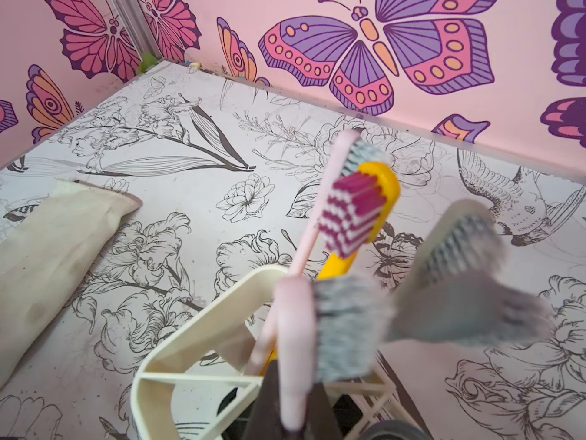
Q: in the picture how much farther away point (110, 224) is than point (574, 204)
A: 46 millimetres
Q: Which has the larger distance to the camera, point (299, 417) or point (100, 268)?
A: point (100, 268)
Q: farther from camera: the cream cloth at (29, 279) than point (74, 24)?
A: no
